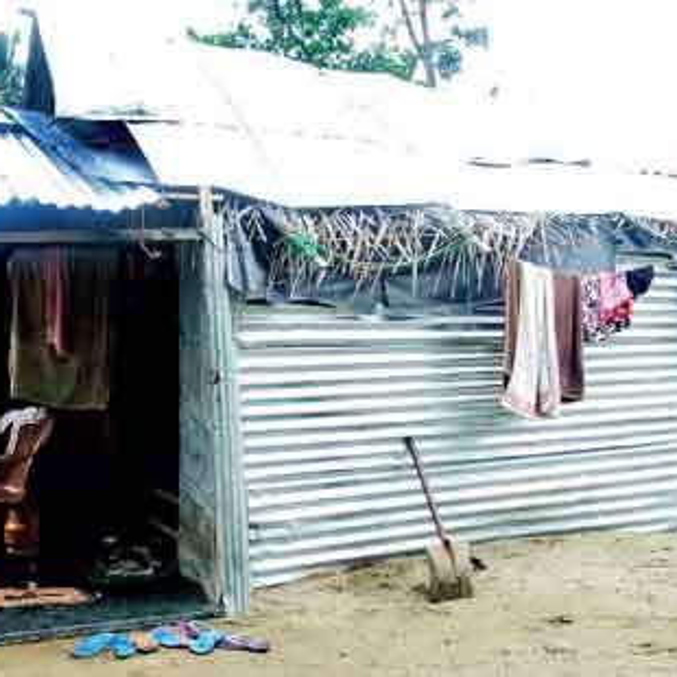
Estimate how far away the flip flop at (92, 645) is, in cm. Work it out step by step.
Edge pixels: (72, 649), (110, 642)
Actual size ~ 20.3 cm
Apparent size = sqrt((110 - 72)**2 + (649 - 642)**2) = 39 px
Focal length ~ 980 px
Distance from the camera = focal length * actual size / apparent size = 980 * 20.3 / 39 = 510.1 cm
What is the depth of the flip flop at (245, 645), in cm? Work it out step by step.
Edge pixels: (219, 640), (271, 647)
Actual size ~ 27.1 cm
Apparent size = sqrt((271 - 219)**2 + (647 - 640)**2) = 52 px
Distance from the camera = focal length * actual size / apparent size = 980 * 27.1 / 52 = 510.7 cm
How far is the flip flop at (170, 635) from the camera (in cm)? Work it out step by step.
Edge pixels: (151, 637), (185, 637)
Actual size ~ 18.1 cm
Apparent size = 185 - 151 = 34 px
Distance from the camera = focal length * actual size / apparent size = 980 * 18.1 / 34 = 521.7 cm
